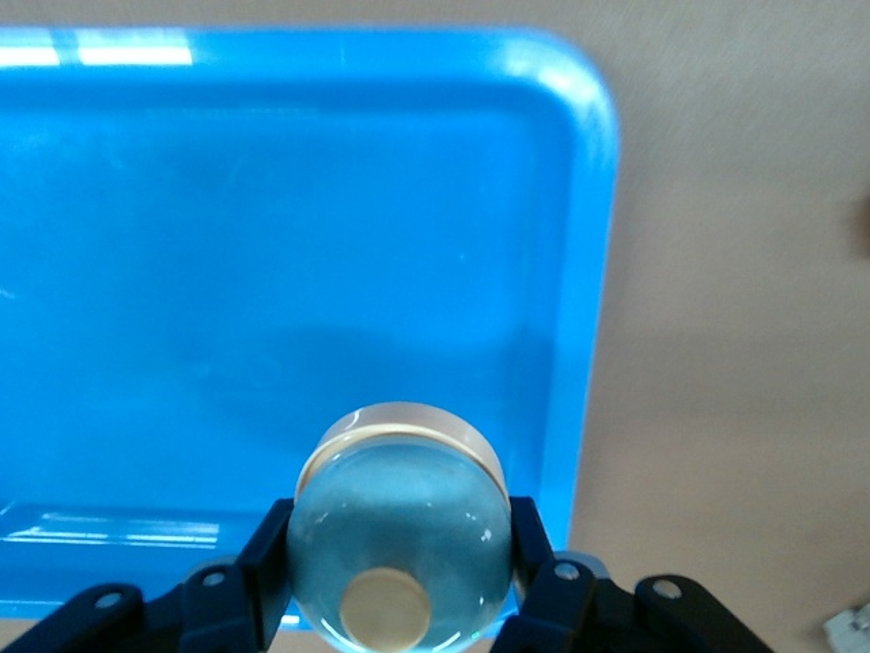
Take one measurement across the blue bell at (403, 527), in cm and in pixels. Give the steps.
Actual size ≈ 5.4 cm
Edges: (288, 527), (510, 527)
Apparent size = 510 − 288 = 222 px
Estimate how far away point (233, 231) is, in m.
0.214
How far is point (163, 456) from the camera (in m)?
0.260
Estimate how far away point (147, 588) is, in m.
0.268
